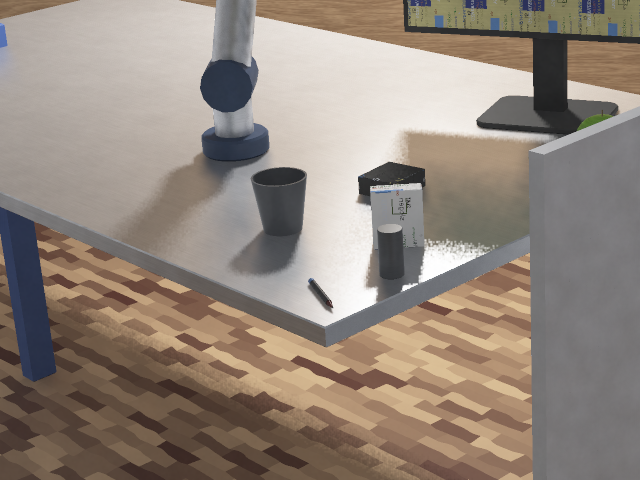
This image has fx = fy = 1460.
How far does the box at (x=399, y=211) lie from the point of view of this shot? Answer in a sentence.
Measured from the camera, the box at (x=399, y=211) is 2.05 m away.

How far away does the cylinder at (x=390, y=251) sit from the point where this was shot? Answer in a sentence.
Looking through the camera, the cylinder at (x=390, y=251) is about 1.96 m away.

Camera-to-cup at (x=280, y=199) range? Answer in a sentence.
In camera coordinates, the cup at (x=280, y=199) has a depth of 2.11 m.

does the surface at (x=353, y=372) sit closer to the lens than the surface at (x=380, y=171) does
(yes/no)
no

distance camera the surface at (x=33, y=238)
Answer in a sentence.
The camera is separated from the surface at (x=33, y=238) by 3.50 m.

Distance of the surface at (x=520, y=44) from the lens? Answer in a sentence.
From the look of it, the surface at (x=520, y=44) is 4.64 m from the camera.

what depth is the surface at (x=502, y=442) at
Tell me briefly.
The surface at (x=502, y=442) sits 3.19 m from the camera.

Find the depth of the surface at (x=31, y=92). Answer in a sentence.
The camera sees the surface at (x=31, y=92) at a depth of 2.95 m.

